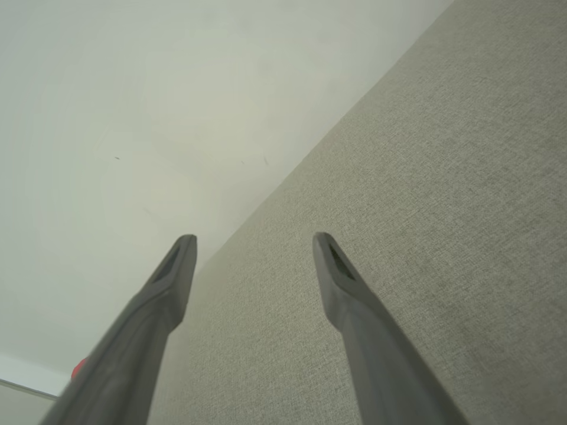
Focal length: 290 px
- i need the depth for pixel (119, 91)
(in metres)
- 0.527 metres
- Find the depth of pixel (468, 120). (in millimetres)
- 225 millimetres
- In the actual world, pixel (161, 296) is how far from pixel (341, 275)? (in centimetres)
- 5.4 centimetres
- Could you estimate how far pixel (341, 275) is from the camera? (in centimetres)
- 8.9 centimetres
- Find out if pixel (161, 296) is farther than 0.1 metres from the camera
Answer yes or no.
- no
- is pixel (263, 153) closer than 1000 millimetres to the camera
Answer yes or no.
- yes
